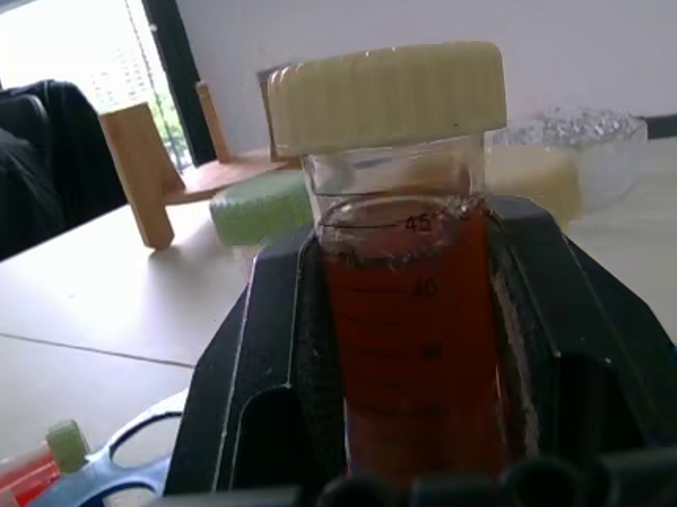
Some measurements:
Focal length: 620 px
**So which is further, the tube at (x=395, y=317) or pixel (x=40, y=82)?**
pixel (x=40, y=82)

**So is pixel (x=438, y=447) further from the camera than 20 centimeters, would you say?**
no

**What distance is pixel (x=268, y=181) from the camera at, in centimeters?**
~16.7 centimeters

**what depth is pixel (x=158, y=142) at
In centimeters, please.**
~60.2 centimeters

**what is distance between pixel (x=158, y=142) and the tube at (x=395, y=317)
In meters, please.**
~0.563 meters

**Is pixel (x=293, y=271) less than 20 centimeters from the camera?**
yes

